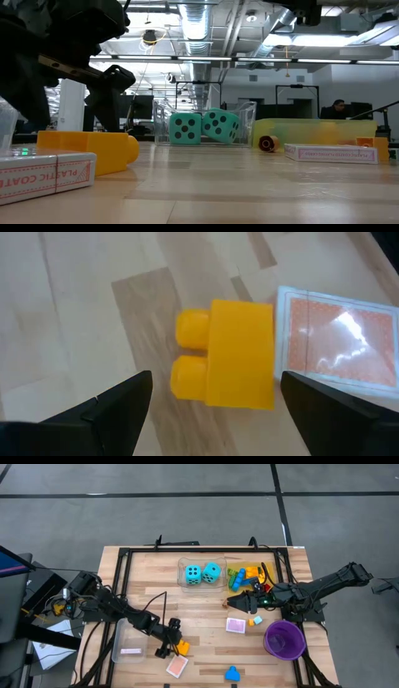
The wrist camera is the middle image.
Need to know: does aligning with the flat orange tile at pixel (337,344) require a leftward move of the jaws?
No

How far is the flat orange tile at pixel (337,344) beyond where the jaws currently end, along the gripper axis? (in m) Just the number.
0.040

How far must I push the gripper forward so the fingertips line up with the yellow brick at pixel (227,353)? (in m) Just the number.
0.014

